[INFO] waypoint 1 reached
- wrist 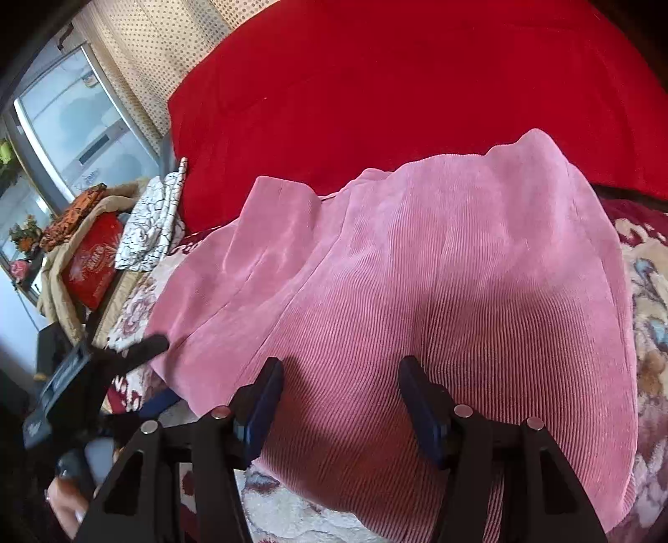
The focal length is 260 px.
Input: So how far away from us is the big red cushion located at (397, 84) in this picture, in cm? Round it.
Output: 27
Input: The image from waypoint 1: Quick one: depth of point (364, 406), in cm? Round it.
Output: 11
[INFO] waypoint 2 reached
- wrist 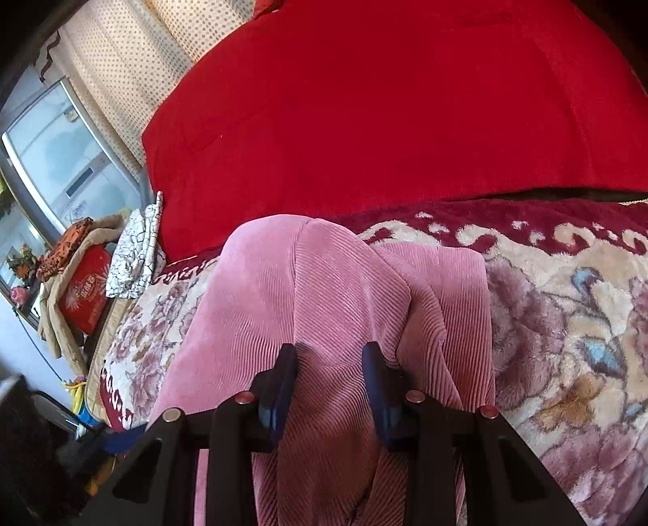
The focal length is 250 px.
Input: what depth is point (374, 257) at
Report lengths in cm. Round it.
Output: 13
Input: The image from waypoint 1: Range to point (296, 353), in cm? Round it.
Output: 14
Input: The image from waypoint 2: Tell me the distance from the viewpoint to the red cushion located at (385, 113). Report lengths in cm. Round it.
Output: 28
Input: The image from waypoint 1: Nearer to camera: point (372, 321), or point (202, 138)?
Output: point (372, 321)
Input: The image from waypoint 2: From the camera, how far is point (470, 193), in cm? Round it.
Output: 26
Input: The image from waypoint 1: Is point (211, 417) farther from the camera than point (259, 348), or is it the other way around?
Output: point (259, 348)
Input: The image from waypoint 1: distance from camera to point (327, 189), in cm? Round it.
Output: 38
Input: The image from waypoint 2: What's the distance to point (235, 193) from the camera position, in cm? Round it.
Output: 45
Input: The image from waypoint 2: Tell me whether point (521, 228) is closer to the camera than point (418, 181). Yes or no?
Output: yes
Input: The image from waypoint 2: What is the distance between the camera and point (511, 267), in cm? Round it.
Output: 17
